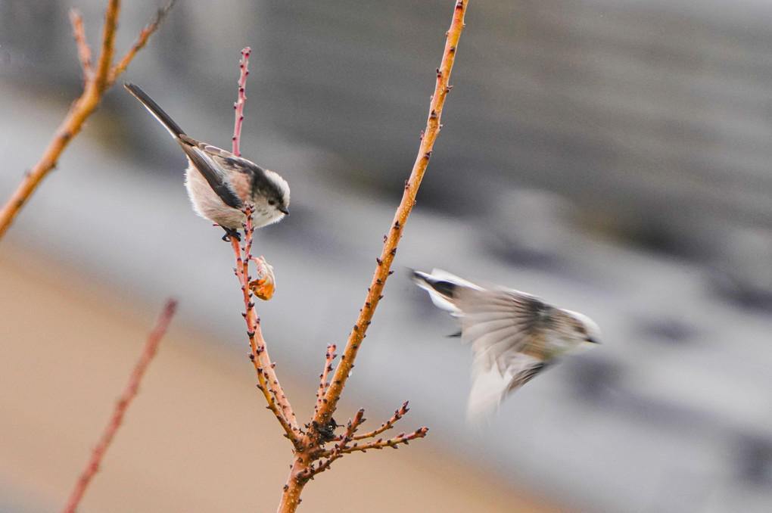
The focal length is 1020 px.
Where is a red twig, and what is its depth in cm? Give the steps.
Location: (241, 99)
Endpoints: (235, 155), (247, 46)
Size in the image = √((247 − 235)² + (155 − 46)²) = 110 px
True size ≈ 8.2 cm
Depth = focal length × true size / size in the image = 1020 × 8.2 / 110 = 76.0 cm
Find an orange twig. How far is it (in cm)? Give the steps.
Location: (81, 43)
Endpoints: (73, 8), (88, 79)
Size in the image = √((88 − 73)² + (79 − 8)²) = 73 px
True size ≈ 4.0 cm
Depth = focal length × true size / size in the image = 1020 × 4.0 / 73 = 55.9 cm
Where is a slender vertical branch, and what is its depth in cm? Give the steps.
Location: (258, 340)
Endpoints: (244, 209), (293, 443)
Size in the image = √((293 − 244)² + (443 − 209)²) = 239 px
True size ≈ 16.4 cm
Depth = focal length × true size / size in the image = 1020 × 16.4 / 239 = 70.0 cm
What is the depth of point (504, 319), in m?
0.87
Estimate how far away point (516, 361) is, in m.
0.87
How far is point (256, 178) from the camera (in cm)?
92.1
